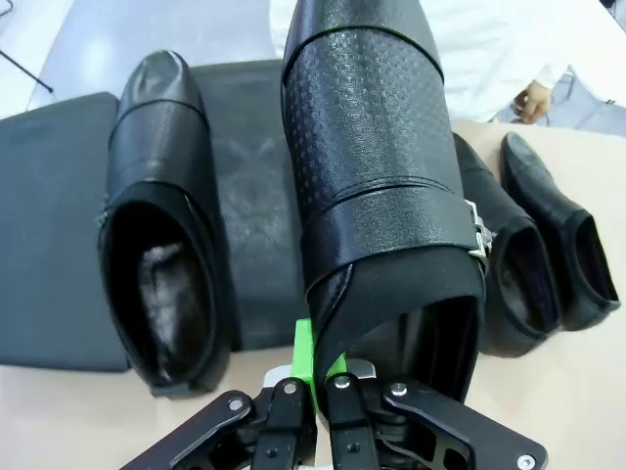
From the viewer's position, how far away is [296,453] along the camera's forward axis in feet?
0.260

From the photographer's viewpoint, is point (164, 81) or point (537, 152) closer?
point (164, 81)

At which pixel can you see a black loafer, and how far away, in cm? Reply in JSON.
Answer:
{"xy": [377, 176], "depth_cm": 10.6}

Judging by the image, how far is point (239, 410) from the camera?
0.092 meters

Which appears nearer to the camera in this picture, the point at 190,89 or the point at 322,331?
the point at 322,331

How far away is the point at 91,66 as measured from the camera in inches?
45.72

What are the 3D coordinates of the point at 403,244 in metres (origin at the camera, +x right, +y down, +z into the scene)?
(0.025, 0.001, 0.099)

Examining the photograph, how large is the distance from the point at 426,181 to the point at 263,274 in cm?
19.3

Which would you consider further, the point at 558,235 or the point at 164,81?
the point at 558,235

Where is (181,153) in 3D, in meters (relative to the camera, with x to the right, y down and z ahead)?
(-0.084, -0.055, 0.205)

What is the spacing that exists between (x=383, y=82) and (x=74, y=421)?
40.9 centimetres

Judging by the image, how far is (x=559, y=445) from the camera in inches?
12.80

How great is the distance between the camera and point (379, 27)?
4.53 inches

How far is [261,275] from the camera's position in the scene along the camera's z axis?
0.279 m

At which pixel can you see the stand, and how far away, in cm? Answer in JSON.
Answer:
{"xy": [54, 225], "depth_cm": 25.3}

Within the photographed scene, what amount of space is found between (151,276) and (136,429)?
19.8 centimetres

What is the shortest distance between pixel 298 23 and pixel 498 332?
308 millimetres

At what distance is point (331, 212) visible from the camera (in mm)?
109

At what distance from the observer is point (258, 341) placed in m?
0.273
